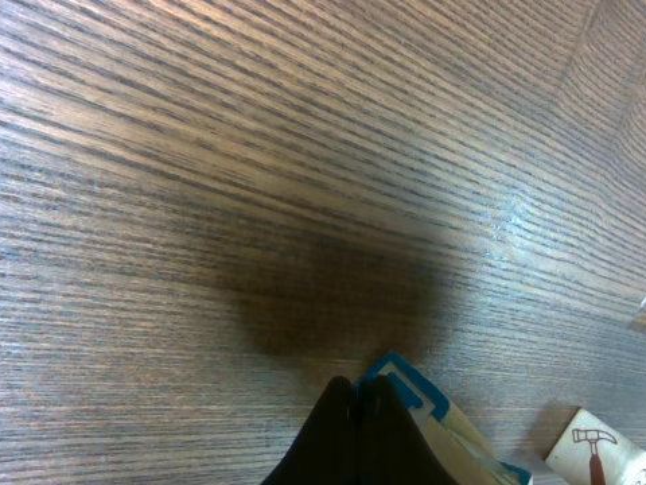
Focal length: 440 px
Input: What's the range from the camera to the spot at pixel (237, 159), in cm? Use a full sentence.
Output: The distance between the lens and the spot at pixel (237, 159) is 10.0 centimeters.
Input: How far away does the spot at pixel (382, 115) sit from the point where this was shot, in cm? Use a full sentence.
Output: Relative to the camera, the spot at pixel (382, 115) sits at a depth of 11.0 centimeters.
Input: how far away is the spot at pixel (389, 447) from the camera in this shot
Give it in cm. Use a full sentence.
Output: From the lens, the spot at pixel (389, 447) is about 6.2 centimeters away.
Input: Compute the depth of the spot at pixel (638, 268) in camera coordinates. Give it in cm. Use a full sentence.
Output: In this image, the depth of the spot at pixel (638, 268) is roughly 17.5 centimeters.
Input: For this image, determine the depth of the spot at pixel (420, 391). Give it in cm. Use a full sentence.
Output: The estimated depth of the spot at pixel (420, 391) from the camera is 11.6 centimeters.
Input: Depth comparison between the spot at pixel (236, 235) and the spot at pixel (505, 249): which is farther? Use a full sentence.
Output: Of the spot at pixel (236, 235) and the spot at pixel (505, 249), the more distant from the viewpoint is the spot at pixel (505, 249).
